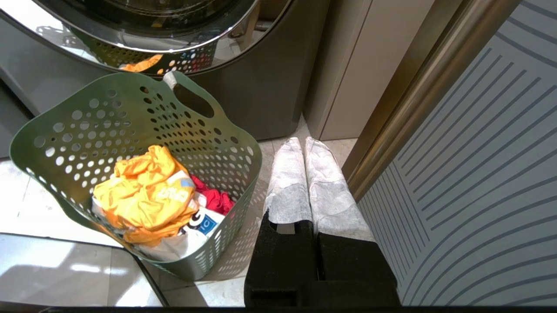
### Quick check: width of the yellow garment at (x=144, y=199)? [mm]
198 mm wide.

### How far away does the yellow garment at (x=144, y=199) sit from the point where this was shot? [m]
0.632 m from the camera.

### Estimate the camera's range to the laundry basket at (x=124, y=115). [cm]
The laundry basket at (x=124, y=115) sits about 64.2 cm away.

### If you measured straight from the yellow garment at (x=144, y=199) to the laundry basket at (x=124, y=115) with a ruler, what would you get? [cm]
They're about 19.6 cm apart.

